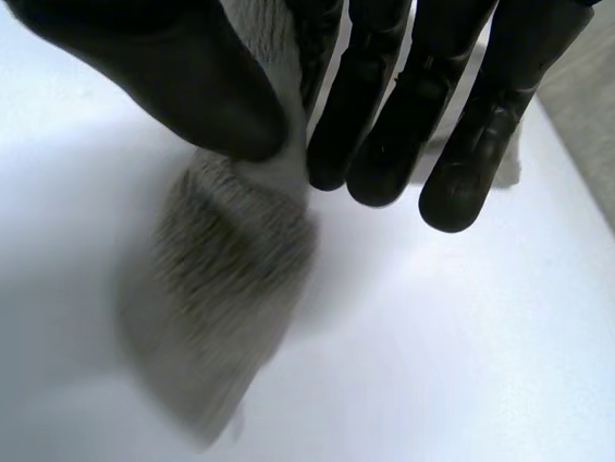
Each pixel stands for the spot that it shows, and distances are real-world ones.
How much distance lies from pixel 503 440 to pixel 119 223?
21.2cm

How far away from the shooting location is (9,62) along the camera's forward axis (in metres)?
0.145

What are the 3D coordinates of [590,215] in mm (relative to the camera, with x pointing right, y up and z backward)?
(345, 19, -509)

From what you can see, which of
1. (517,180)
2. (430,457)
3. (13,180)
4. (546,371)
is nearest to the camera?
(13,180)

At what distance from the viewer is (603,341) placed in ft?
1.193

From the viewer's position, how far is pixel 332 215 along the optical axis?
213 mm

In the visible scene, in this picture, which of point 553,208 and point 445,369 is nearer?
point 445,369

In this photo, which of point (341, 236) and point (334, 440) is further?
point (341, 236)

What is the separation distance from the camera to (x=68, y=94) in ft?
0.503

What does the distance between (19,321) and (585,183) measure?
0.641m

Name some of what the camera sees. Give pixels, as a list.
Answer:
- towel [226,282]

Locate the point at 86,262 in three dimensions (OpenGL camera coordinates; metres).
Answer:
(-0.067, -0.009, -0.131)

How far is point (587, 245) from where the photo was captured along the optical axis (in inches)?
17.60

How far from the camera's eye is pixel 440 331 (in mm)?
226

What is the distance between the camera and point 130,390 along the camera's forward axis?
12.4 centimetres

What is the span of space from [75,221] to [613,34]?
66.0cm

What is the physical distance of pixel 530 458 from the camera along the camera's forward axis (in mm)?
228

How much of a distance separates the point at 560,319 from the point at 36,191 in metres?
0.350
